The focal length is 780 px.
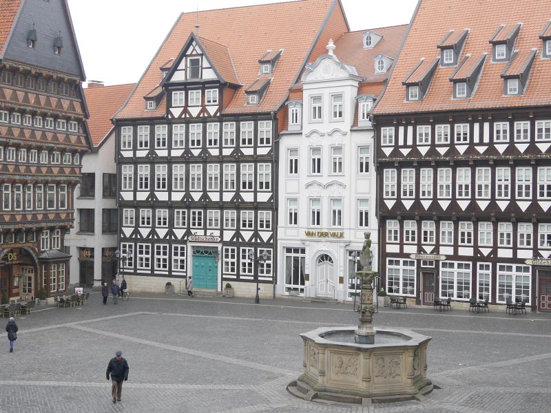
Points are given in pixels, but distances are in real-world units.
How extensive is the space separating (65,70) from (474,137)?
25.4 metres

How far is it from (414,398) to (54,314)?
26.2m

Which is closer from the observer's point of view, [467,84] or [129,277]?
[467,84]

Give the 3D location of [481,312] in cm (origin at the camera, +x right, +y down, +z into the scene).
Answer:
(1144, 587, 4344)

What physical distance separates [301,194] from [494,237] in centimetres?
1256

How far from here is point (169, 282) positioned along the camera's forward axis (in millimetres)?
54250

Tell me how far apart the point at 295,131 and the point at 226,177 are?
5.96 m

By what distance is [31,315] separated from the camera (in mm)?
43062

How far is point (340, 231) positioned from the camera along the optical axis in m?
48.7

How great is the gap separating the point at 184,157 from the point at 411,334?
31482mm

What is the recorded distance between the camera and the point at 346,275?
48.5 m

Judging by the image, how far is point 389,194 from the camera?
46.7 m

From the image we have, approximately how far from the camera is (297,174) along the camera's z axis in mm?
50312

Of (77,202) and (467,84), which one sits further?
(77,202)

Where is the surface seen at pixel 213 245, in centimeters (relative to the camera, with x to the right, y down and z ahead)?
(-423, 264, 5316)

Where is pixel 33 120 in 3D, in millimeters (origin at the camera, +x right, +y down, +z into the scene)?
(-14542, -5151, 47031)

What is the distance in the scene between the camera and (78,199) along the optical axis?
5797cm

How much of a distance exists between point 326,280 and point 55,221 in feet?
57.0

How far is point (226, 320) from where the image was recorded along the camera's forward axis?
40562mm

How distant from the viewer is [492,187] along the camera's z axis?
43.5 meters
